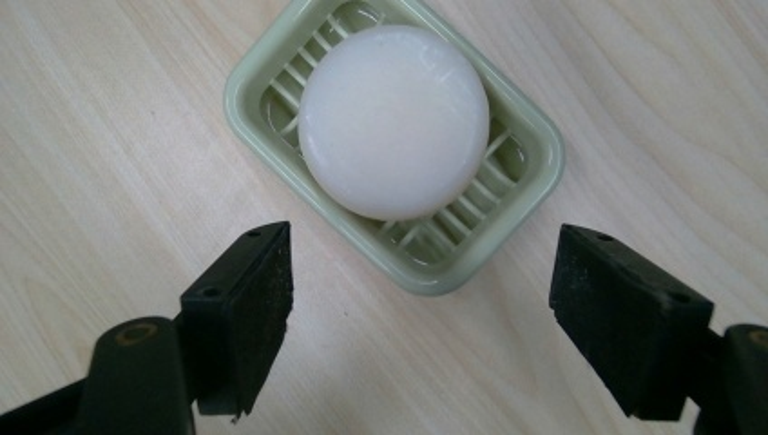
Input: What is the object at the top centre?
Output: It is a smooth, round white bar that looks like soap, sitting in a pale green dish.
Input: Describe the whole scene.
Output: A pale green rectangular dish with a slatted base sits at an angle on a light wood-grain surface, holding a round white bar that looks like soap. Two black gripper fingers reach in from the lower left and lower right, open and not touching the dish.
Input: Ignore everything else; how wide is the round white soap bar at pixel 393,116? Use a full sentence.
Output: The real width of the round white soap bar at pixel 393,116 is roughly 0.064 m.
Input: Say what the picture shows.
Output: A round white bar that looks like soap rests in a pale green ridged dish on a light wood-grain surface, with black gripper fingers in the foreground.
